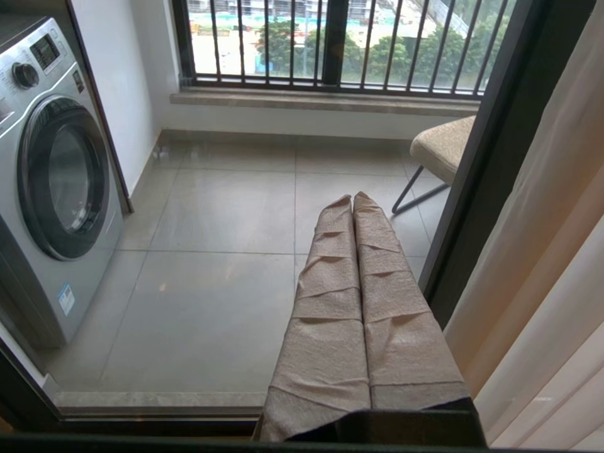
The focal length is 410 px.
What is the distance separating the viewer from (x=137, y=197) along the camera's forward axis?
173.6cm

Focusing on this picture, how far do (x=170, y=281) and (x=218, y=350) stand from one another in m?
0.329

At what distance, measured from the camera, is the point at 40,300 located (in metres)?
1.088

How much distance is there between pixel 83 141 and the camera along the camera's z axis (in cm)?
123.8

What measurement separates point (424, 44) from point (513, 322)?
176.1 centimetres

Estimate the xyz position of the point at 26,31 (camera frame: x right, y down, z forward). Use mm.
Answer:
(-679, -480, 1028)

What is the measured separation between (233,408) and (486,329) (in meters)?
0.874

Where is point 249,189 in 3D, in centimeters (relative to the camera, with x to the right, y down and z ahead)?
(-23.4, -16.5, 181.4)

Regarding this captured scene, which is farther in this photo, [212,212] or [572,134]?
[212,212]

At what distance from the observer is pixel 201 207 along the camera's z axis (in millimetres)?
1720

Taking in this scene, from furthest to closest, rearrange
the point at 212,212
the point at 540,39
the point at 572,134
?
1. the point at 212,212
2. the point at 540,39
3. the point at 572,134

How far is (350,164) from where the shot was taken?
1960mm

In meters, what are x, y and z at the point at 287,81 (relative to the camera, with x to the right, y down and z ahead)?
(-0.075, -0.706, 1.996)

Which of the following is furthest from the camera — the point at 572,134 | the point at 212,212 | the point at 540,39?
the point at 212,212

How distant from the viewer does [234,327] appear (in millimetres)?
1333

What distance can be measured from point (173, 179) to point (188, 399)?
1007mm

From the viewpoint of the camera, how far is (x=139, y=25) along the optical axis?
1.721m

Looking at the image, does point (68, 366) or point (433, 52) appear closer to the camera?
point (68, 366)

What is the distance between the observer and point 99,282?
4.710ft

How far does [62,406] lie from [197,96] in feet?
4.497

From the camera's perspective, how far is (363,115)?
78.10 inches

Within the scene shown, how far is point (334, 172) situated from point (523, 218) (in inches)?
61.88

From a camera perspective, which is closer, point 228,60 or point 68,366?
point 68,366
